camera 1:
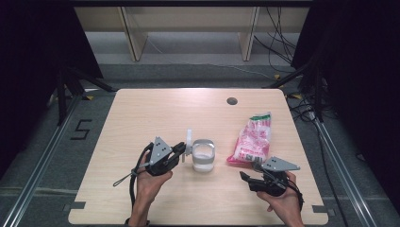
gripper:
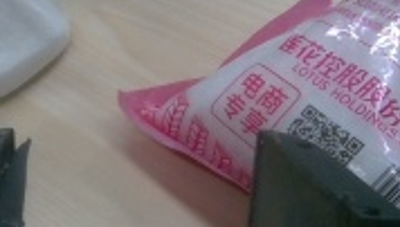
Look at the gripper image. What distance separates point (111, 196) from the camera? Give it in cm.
18.6 cm, roughly.

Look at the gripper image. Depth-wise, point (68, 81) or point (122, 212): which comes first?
Point (122, 212) is the nearer one.

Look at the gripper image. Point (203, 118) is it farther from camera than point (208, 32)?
No.

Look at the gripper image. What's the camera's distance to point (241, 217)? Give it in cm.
Estimated at 18.8 cm.

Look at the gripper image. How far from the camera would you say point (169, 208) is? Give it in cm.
Somewhere near 18.6 cm.

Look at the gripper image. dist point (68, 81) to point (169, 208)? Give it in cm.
approx 8.1 cm

